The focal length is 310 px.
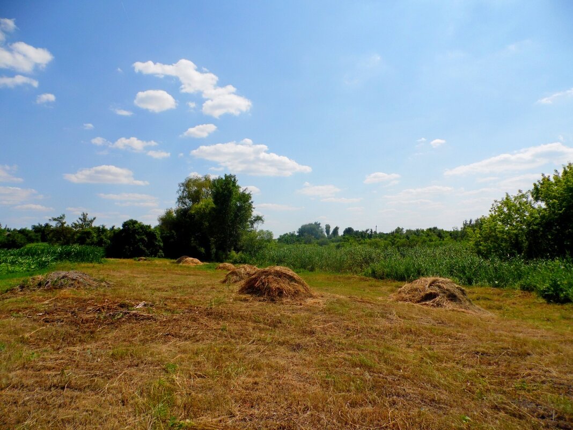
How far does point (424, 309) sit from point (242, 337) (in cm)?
518

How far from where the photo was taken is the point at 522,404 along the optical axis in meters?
3.17

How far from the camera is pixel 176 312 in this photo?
6641 mm

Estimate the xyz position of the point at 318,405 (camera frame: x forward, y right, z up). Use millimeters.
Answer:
(3039, 316, -1883)

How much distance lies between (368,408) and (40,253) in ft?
70.4

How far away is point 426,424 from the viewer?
278cm

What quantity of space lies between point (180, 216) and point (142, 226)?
197 inches

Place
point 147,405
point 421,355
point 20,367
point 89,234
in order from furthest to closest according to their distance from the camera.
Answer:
point 89,234
point 421,355
point 20,367
point 147,405

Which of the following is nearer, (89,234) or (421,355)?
(421,355)

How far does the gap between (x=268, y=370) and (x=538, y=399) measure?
295 centimetres

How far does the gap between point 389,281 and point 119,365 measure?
12549mm

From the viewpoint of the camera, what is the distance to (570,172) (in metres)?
15.1

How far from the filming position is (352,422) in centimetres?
279

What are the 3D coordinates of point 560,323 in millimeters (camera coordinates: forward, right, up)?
(6879, 6130, -2426)

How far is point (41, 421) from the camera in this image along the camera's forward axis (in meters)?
2.62

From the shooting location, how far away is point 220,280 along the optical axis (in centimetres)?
1274

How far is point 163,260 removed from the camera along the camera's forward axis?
76.9 feet

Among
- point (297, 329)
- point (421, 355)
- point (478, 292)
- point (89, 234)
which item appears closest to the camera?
point (421, 355)

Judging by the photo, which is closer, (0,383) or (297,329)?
(0,383)

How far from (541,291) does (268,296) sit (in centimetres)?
870

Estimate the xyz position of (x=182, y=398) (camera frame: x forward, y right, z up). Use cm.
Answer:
(308, -104, -183)

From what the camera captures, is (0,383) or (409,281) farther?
(409,281)

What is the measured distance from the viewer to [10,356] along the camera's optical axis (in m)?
4.02
